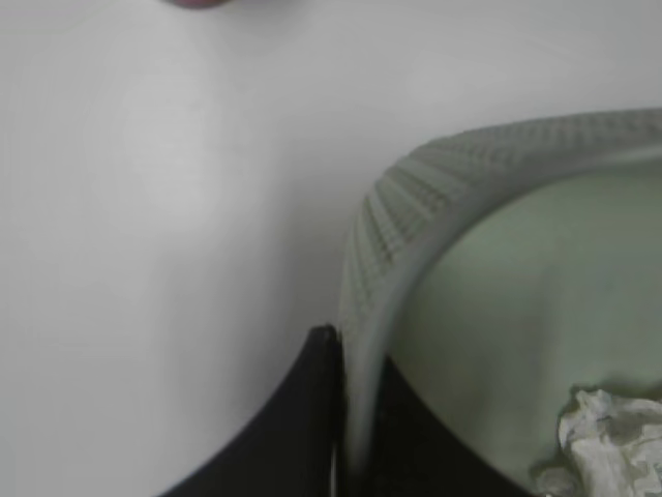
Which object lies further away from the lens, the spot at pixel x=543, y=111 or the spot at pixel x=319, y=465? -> Between the spot at pixel x=543, y=111 and the spot at pixel x=319, y=465, the greater distance from the camera belongs to the spot at pixel x=543, y=111.
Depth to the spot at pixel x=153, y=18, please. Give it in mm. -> The spot at pixel x=153, y=18 is at a depth of 207 mm.
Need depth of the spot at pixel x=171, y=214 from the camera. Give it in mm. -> The range from the camera to the spot at pixel x=171, y=214 is 219 mm.
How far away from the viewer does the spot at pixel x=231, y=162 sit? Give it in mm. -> The camera sees the spot at pixel x=231, y=162 at a depth of 220 mm.
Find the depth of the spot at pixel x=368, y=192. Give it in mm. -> The scene depth at the spot at pixel x=368, y=192 is 227 mm.
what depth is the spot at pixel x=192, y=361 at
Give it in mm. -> Measured from the camera, the spot at pixel x=192, y=361 is 230 mm away.
